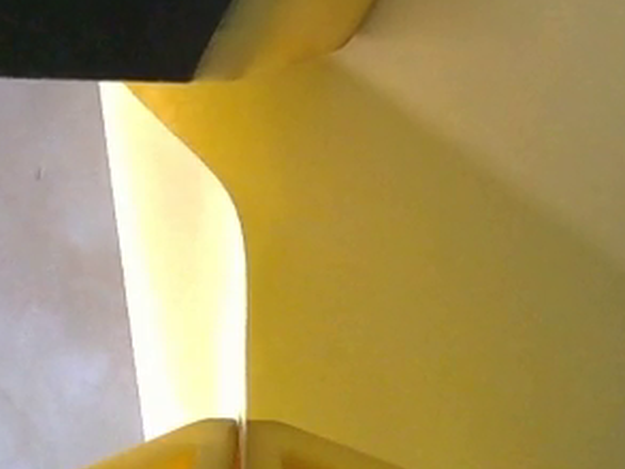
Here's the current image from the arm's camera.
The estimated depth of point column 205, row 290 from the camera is 13.2 cm.
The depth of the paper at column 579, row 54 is 10.5 cm.
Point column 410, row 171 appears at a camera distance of 11.6 cm.
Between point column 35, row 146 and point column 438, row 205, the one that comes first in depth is point column 438, row 205.
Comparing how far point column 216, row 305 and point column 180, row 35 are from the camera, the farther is point column 216, row 305.
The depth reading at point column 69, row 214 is 14.5 cm.
